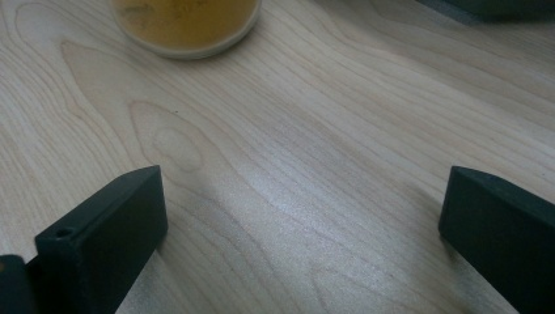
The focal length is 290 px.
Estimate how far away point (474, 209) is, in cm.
6.7
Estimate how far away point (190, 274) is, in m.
0.08
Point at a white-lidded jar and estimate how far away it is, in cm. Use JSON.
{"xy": [186, 29], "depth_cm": 10.1}
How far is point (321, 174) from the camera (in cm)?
9.4
